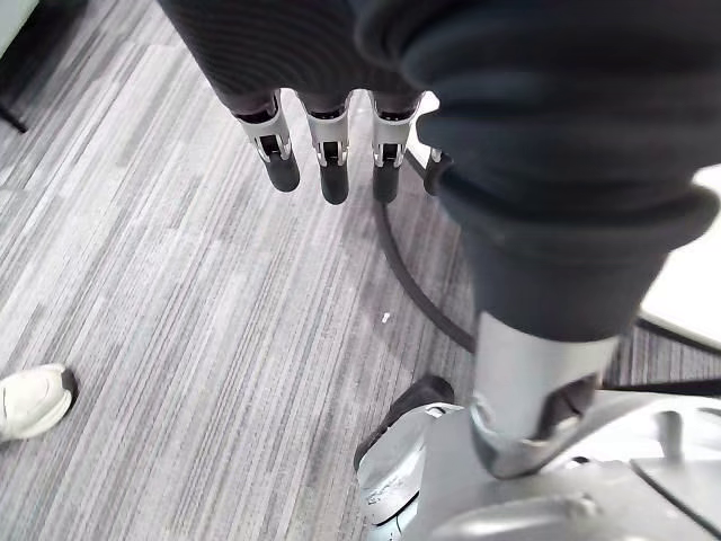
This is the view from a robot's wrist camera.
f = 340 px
Operator: Which one is less deep in the scene, the spot at pixel x=228, y=497 or the spot at pixel x=36, y=351?
Robot: The spot at pixel x=228, y=497
Operator: If I'm looking through this camera, how far away is the spot at pixel x=325, y=80?
Robot: 8.1 centimetres
Operator: Does the spot at pixel x=526, y=431 lie beyond 20 centimetres of the camera?
Robot: No
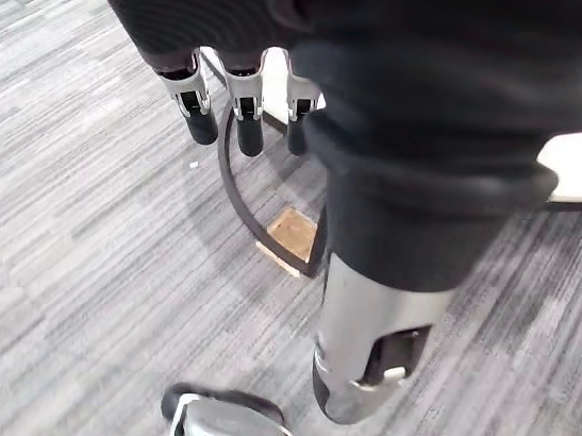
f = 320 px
Operator: Which one is less deep in the scene, the spot at pixel x=92, y=170 or the spot at pixel x=405, y=117?
Robot: The spot at pixel x=405, y=117
Operator: If I'm looking through this camera, how far away is the spot at pixel x=370, y=117?
Robot: 6.6 centimetres
Operator: Does the spot at pixel x=221, y=155 lie beyond 50 centimetres of the camera?
Robot: Yes
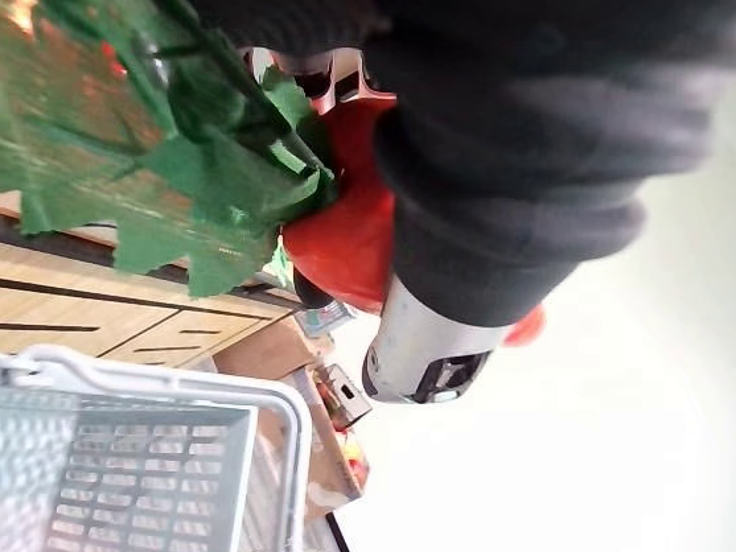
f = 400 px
Operator: Which one is less deep in the scene, the spot at pixel x=192, y=153 or the spot at pixel x=426, y=75?
Robot: The spot at pixel x=426, y=75
Operator: If I'm looking through this camera, how far away is the spot at pixel x=79, y=73?
Robot: 9.2 centimetres
Operator: Does the spot at pixel x=225, y=34 lie beyond 19 centimetres of the camera?
Robot: No
